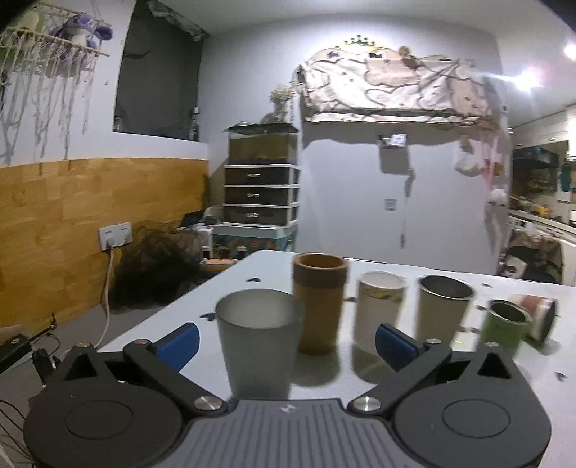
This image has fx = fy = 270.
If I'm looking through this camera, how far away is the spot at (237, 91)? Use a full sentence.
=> Along the camera's viewing axis, the spot at (237, 91) is 1270 mm out.
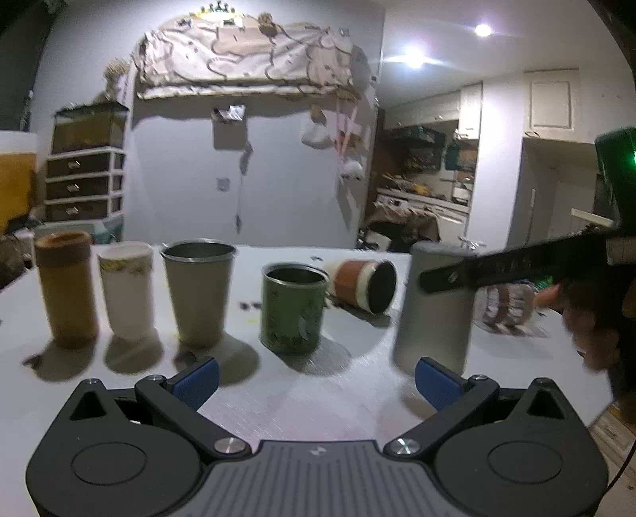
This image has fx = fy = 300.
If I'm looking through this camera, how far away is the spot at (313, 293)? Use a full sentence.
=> Along the camera's viewing axis, the spot at (313, 293) is 298 mm out.
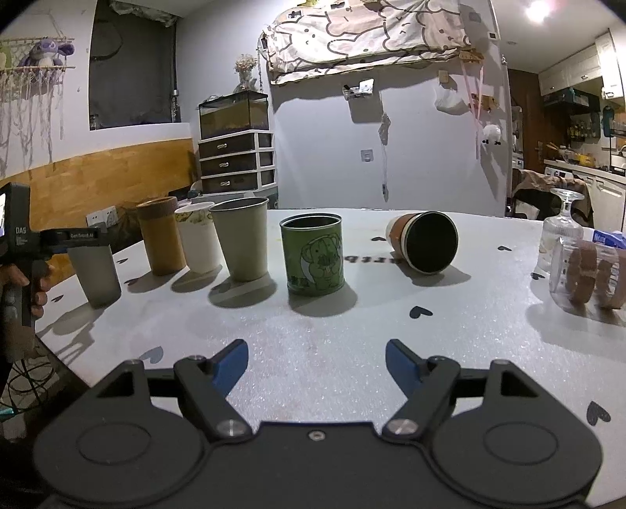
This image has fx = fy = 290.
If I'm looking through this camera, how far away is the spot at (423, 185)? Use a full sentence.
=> Along the camera's viewing axis, the spot at (423, 185) is 1202 mm out.
